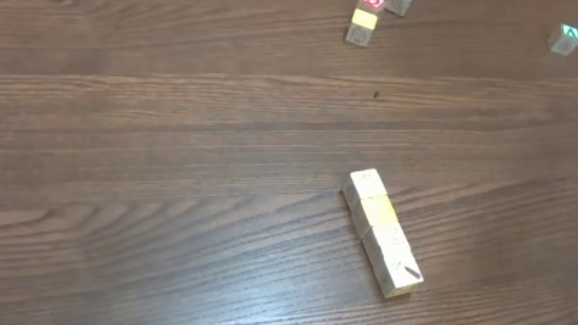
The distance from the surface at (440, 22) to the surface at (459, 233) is 13.8 inches.
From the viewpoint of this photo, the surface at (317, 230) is 17.7 inches away.
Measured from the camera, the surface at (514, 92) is 25.0 inches away.
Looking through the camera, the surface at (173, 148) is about 18.4 inches away.
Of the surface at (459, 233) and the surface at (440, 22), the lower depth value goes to the surface at (459, 233).
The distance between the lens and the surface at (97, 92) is 19.2 inches.
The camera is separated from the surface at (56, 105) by 18.3 inches.
